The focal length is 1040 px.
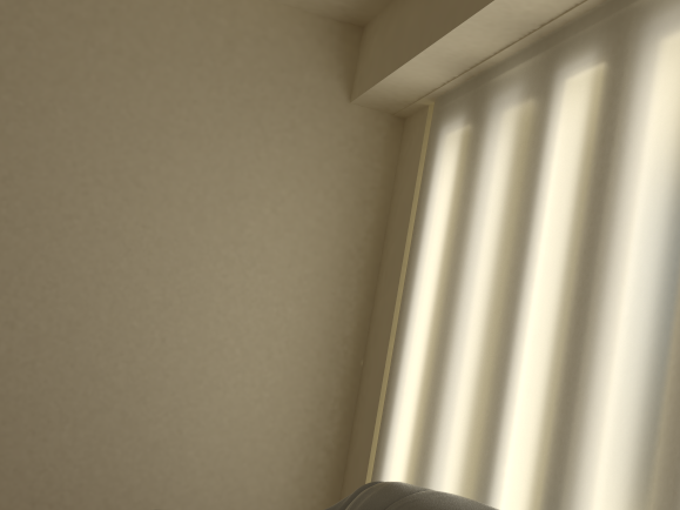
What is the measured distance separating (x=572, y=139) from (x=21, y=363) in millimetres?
2698

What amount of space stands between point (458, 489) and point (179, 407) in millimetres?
1675

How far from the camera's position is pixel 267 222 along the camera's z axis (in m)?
5.11

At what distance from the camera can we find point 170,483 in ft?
16.0

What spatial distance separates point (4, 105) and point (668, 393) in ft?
11.0

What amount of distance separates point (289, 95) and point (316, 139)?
0.82 ft

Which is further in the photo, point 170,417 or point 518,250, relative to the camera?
point 170,417

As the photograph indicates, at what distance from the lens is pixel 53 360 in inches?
188

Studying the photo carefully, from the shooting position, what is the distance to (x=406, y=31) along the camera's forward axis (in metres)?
4.56

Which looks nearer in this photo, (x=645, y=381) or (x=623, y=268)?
(x=645, y=381)

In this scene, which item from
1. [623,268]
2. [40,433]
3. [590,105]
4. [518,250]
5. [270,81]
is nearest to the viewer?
[623,268]

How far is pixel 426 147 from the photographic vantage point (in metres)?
4.92

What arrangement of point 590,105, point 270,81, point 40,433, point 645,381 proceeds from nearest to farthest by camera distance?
point 645,381
point 590,105
point 40,433
point 270,81

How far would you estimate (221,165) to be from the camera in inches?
199

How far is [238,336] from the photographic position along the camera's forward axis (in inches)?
198

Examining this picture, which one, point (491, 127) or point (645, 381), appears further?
point (491, 127)

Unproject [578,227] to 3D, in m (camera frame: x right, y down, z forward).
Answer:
(0.76, -0.09, 3.27)

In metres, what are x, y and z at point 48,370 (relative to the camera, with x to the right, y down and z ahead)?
(-1.30, 0.52, 4.78)

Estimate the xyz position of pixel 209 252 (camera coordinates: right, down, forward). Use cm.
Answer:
(-62, -1, 502)

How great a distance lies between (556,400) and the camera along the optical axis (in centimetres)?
319

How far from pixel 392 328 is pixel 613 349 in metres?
2.03

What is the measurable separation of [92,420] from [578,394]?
2561 mm

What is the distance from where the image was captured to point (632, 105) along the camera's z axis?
3.10 metres
